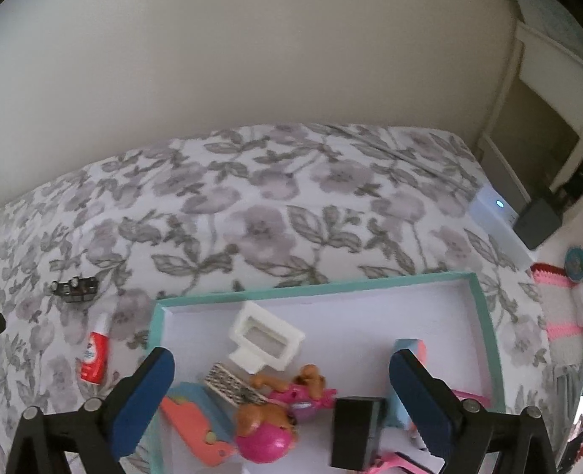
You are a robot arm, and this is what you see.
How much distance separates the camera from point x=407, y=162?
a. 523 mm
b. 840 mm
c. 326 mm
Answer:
c. 326 mm
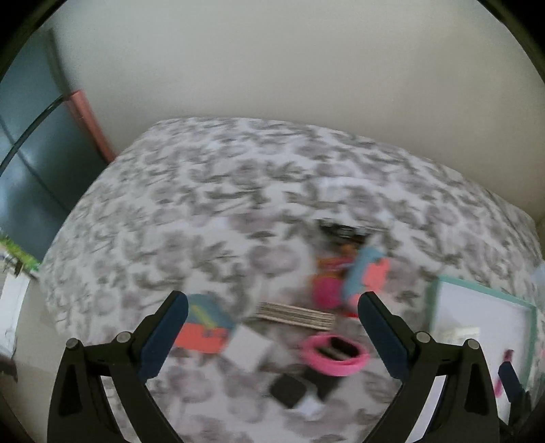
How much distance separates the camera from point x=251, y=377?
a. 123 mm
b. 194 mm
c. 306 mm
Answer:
b. 194 mm
